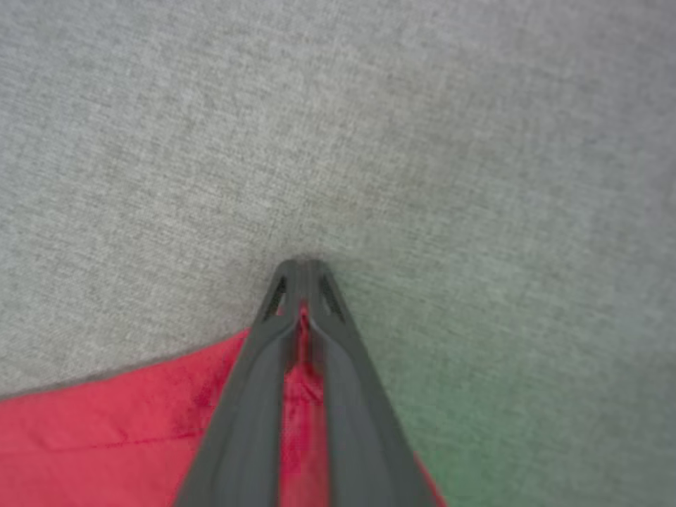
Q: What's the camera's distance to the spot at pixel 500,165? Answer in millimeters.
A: Looks like 98 mm.
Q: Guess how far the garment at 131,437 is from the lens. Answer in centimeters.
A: Its depth is about 9 cm.
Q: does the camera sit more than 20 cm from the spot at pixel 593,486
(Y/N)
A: N.
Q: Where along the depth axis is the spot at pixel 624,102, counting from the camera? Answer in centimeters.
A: It's roughly 10 cm from the lens.
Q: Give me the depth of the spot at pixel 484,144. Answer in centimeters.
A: Around 10 cm.
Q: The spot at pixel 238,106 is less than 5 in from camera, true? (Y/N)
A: Y.
